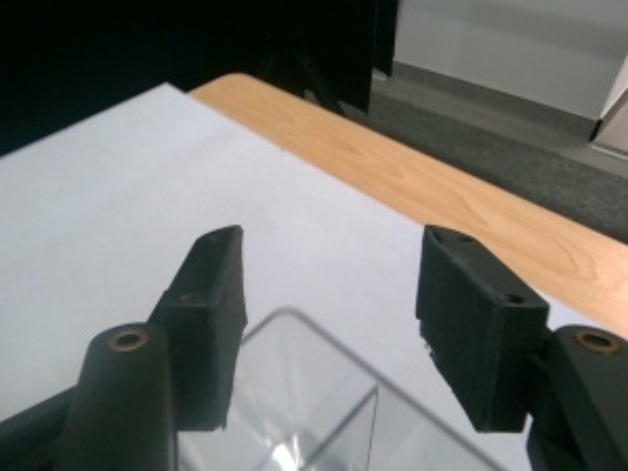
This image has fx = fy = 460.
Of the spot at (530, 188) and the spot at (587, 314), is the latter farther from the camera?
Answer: no
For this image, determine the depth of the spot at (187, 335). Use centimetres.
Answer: Approximately 7.2cm.
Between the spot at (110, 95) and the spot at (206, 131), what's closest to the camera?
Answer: The spot at (206, 131), it seems.
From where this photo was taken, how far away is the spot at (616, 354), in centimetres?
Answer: The depth is 6.5cm.
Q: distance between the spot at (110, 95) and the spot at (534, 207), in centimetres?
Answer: Just about 93.1cm.
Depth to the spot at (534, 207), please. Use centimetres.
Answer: I'd estimate 38.1cm.
